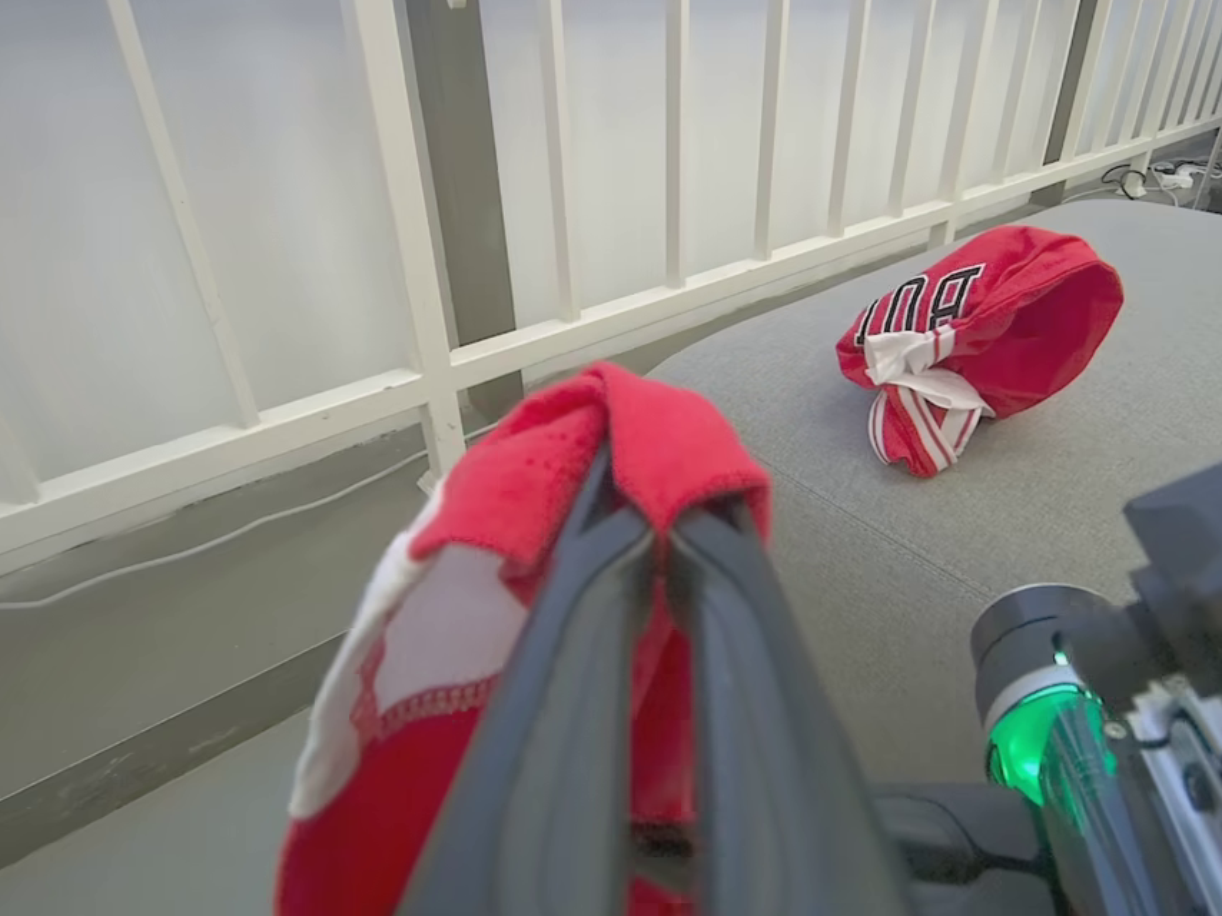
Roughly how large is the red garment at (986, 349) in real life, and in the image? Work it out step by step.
True size ≈ 12.6 cm
Edge pixels: (930, 268), (1027, 408)
Size in the image = sqrt((1027 - 930)^2 + (408 - 268)^2) = 170 px
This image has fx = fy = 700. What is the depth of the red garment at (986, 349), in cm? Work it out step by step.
Depth = focal length * true size / size in the image = 700 * 12.6 / 170 = 51.9 cm
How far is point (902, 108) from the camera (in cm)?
131.0
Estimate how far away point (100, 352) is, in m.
0.83
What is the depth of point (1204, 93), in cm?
222.9
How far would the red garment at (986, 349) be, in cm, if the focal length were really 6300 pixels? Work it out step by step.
Depth = focal length * true size / size in the image = 6300 * 12.6 / 170 = 466.9 cm
